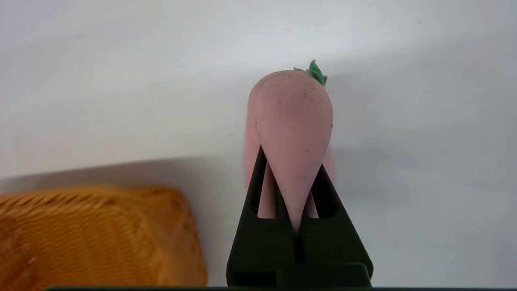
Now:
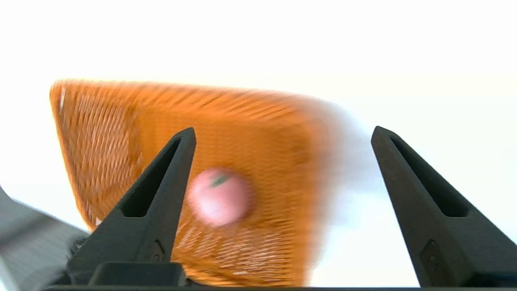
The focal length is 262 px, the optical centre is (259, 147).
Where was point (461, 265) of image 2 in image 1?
on the gripper
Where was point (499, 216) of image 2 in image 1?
[411, 223]
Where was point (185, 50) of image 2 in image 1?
[67, 122]
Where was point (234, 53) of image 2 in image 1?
[118, 116]
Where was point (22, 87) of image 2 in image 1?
out of view
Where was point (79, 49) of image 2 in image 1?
out of view
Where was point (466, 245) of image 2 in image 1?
on the gripper
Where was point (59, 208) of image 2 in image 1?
out of view
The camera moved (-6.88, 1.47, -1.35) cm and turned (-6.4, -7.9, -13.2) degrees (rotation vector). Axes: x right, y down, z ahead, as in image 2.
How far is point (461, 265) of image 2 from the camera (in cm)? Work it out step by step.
In image 1: it moves with the camera, so can't triangulate
Depth by eye: about 7.0 cm
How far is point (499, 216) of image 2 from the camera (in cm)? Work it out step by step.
In image 1: (411, 223)
Lens distortion: small
Without the rotation = (411, 223) rotated by (6.4, 7.9, 13.2) degrees = (437, 236)
Shift in x = 437 - 499 = -62 px
Pixels from centre = 437 - 259 = 178 px
Depth = (focal length * move right - pixels from centre * move ahead) / shift = (262 * (-6.88) - 178 * (-1.35)) / (-62) = (-1802.56 - (-240.3)) / (-62) = -1562.26 / (-62) = 25.2 cm
